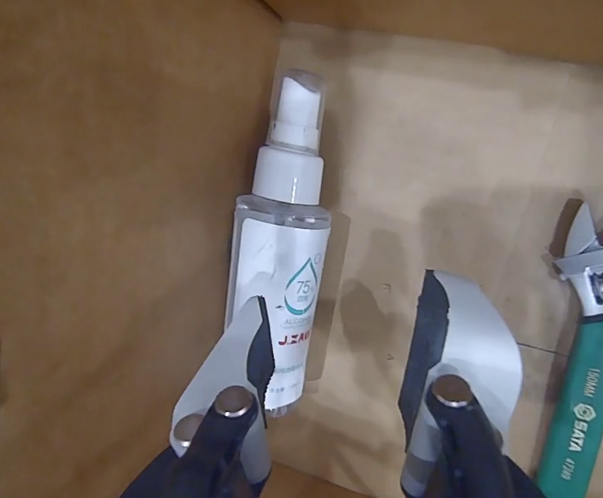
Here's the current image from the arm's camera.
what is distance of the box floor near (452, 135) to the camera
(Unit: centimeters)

15.5

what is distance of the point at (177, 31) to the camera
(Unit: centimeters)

12.1

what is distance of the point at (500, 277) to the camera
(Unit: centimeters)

15.6

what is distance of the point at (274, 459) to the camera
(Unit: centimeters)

21.7

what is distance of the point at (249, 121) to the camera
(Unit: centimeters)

16.7

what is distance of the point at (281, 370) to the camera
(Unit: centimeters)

16.4

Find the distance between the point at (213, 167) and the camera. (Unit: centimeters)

15.1

